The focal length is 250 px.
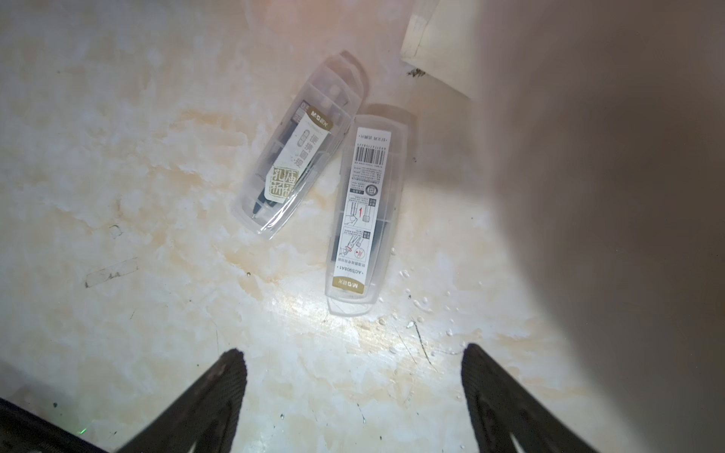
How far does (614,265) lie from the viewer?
0.569 feet

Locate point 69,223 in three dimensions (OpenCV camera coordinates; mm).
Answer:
(-283, 5, 253)

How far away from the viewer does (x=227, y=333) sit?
23.2cm

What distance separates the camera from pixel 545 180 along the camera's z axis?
6.94 inches

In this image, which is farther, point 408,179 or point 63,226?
point 63,226

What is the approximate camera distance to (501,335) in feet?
0.624

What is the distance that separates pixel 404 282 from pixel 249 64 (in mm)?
205

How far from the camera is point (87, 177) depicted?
9.60 inches

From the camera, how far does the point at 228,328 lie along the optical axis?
0.231 m

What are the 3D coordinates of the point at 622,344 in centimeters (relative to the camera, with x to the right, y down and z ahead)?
(18.7, 8.2, 17.7)

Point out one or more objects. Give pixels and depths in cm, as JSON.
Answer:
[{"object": "label-up case", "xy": [279, 169], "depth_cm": 18.9}]

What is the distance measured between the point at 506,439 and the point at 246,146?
226mm

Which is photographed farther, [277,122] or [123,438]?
[123,438]

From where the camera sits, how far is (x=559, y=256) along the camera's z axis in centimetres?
17.9

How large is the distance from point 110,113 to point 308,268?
0.227m

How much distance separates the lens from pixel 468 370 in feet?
0.331

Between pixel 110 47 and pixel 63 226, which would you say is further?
pixel 63 226

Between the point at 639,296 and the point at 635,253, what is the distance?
2.8 cm
